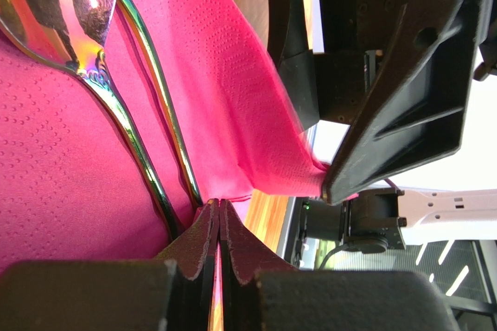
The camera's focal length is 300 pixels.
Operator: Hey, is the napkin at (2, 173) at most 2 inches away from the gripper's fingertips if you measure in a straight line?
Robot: nope
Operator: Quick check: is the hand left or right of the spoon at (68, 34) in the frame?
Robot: right
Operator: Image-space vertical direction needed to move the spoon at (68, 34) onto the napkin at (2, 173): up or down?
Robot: down
